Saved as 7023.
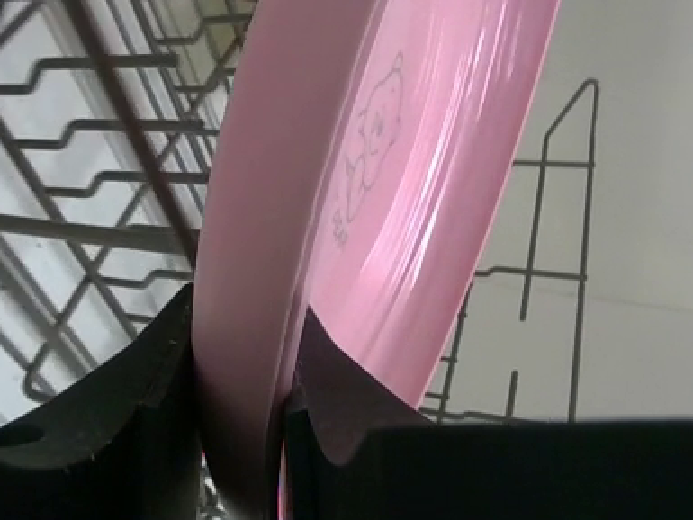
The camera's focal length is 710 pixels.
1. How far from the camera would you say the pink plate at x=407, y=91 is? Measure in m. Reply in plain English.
The depth is 0.189 m.
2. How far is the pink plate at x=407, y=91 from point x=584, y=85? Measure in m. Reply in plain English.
0.495 m or so.
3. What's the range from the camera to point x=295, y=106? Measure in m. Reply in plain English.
Around 0.083 m.
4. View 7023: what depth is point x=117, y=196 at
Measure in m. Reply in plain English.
Depth: 0.376 m.
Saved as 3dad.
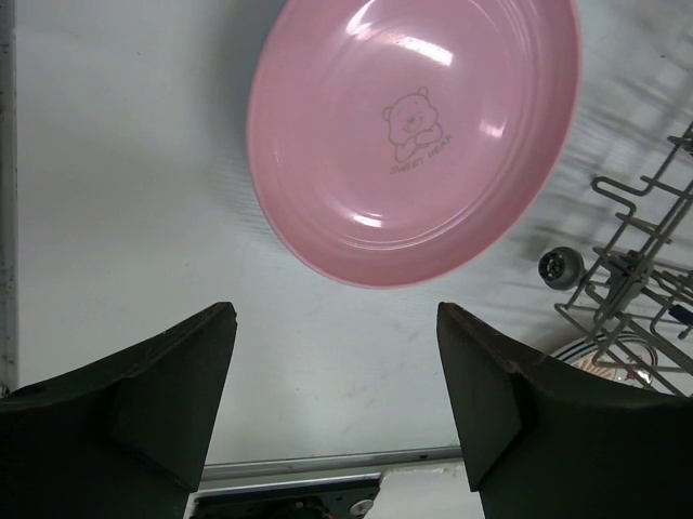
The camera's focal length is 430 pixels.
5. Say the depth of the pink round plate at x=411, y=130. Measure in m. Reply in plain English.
Around 0.251 m.
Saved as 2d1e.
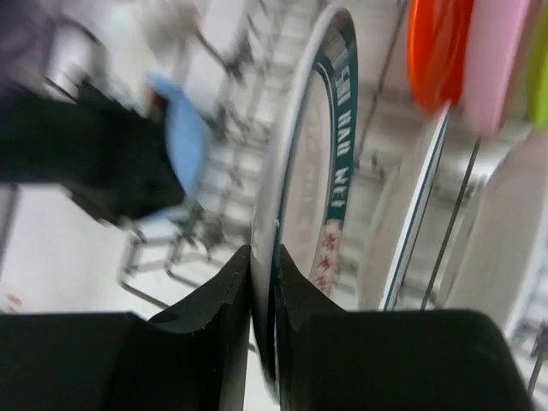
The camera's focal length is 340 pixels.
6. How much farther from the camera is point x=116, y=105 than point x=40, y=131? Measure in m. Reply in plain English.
Estimated 0.037 m.
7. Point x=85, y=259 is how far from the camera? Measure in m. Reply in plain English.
Close to 0.491 m.
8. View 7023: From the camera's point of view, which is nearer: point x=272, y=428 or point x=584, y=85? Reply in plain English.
Point x=272, y=428 is closer.
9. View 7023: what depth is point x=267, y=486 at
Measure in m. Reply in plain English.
Looks like 0.103 m.
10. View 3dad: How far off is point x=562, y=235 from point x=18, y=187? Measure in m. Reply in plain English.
My estimate is 0.380 m.
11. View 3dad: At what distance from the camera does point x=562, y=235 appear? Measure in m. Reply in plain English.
Looks like 0.359 m.
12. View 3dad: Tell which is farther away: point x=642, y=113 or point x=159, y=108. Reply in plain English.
Looks like point x=642, y=113.
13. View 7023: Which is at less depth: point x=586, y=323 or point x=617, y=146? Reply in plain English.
The nearer one is point x=617, y=146.
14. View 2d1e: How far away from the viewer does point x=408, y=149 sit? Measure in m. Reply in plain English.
0.365 m, roughly.
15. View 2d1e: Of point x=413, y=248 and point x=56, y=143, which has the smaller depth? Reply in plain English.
Point x=56, y=143 is in front.
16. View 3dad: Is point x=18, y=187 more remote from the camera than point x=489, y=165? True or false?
false
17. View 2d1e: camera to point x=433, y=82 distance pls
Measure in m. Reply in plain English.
I'd estimate 0.244 m.
